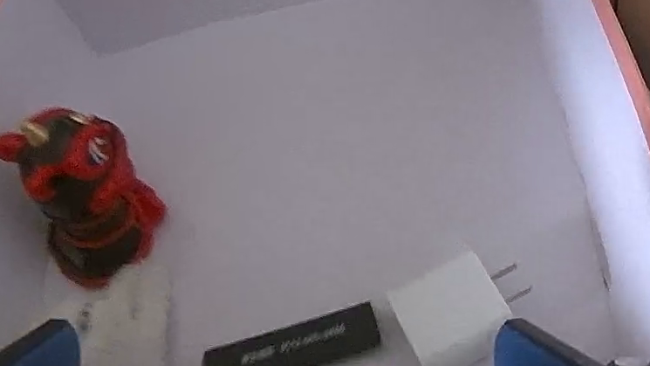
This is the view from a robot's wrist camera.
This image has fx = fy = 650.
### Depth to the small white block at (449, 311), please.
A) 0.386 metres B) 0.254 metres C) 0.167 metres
B) 0.254 metres

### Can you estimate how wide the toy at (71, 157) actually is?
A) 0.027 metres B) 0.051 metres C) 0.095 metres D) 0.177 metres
B) 0.051 metres

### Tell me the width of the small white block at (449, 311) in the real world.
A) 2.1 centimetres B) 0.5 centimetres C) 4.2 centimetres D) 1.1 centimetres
C) 4.2 centimetres

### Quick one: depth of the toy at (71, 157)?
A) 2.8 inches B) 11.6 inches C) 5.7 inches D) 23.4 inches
B) 11.6 inches

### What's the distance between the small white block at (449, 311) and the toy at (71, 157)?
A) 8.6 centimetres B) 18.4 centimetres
B) 18.4 centimetres

